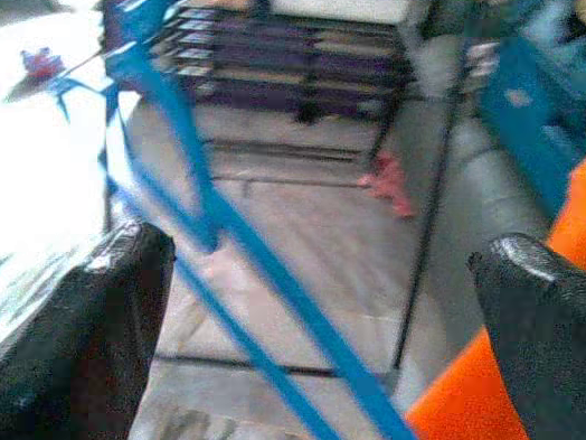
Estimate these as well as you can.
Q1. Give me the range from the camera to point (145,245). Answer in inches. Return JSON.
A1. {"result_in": 3.3}

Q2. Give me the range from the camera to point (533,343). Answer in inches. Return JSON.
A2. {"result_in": 3.1}

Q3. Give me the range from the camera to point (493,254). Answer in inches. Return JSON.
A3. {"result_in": 3.7}

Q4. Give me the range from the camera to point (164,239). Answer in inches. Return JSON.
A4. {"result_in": 3.7}

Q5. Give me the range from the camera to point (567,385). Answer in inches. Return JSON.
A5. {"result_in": 2.8}

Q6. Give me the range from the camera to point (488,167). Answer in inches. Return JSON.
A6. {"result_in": 31.7}

